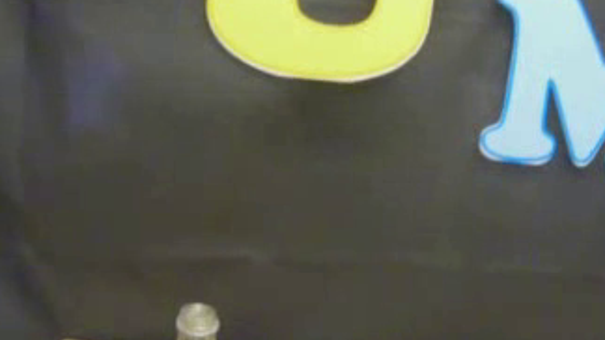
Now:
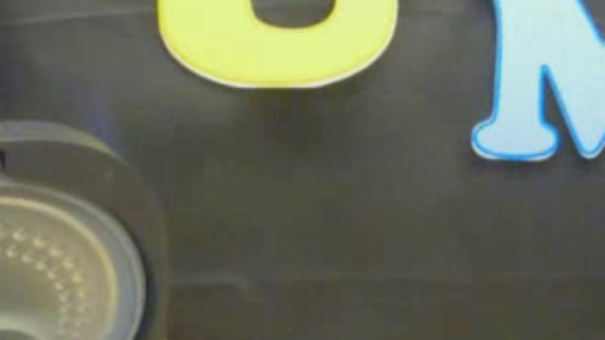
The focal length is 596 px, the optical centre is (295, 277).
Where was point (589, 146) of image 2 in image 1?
[581, 155]
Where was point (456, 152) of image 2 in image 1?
[464, 151]
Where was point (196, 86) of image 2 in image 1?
[236, 71]
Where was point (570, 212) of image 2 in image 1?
[559, 213]
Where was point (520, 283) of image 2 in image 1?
[509, 273]
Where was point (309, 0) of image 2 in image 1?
[351, 1]
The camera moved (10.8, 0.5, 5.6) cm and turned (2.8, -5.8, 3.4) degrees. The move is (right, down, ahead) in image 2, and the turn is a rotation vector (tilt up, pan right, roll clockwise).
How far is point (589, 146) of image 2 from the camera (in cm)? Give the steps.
In image 1: (581, 155)
Lens distortion: too large to triangulate
Depth: about 72.6 cm
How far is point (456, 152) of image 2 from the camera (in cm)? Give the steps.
In image 1: (464, 151)
Lens distortion: too large to triangulate
Depth: about 74.9 cm
